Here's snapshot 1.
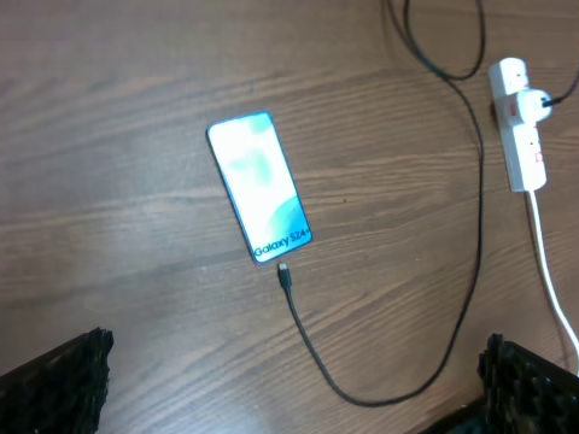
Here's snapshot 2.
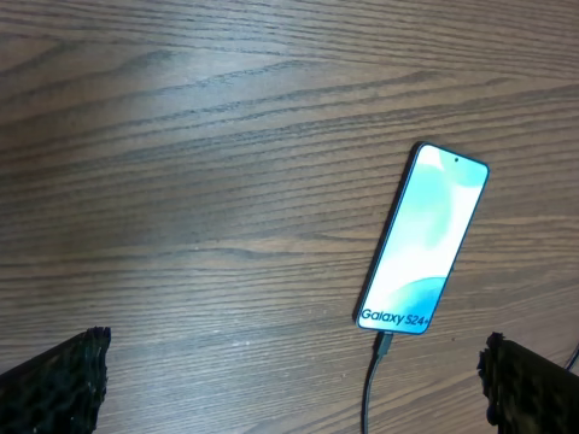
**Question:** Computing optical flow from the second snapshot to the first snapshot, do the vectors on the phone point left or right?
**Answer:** left

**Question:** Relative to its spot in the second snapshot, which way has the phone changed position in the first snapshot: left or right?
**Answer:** left

